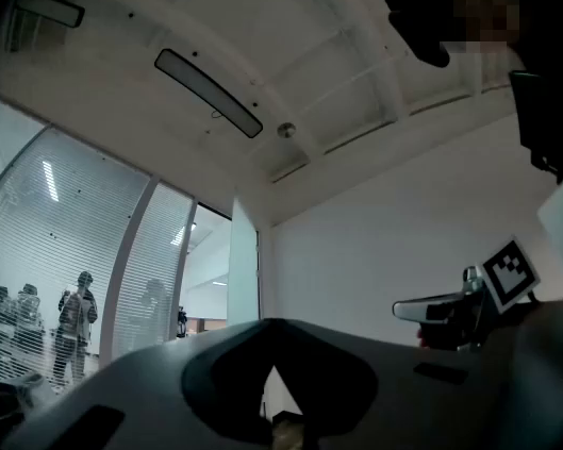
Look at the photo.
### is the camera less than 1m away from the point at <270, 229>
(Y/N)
N

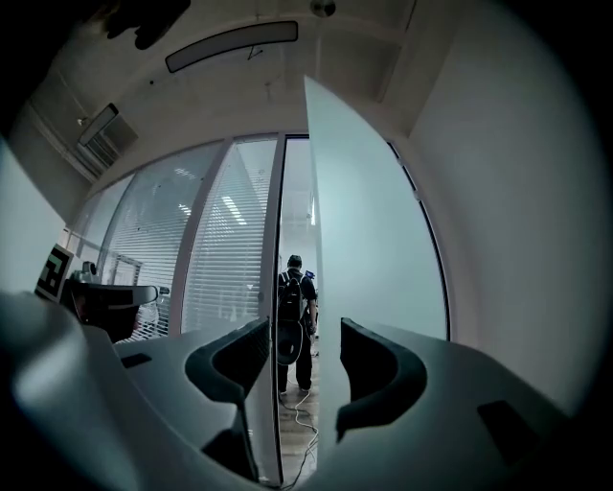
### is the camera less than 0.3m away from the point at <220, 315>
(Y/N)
N

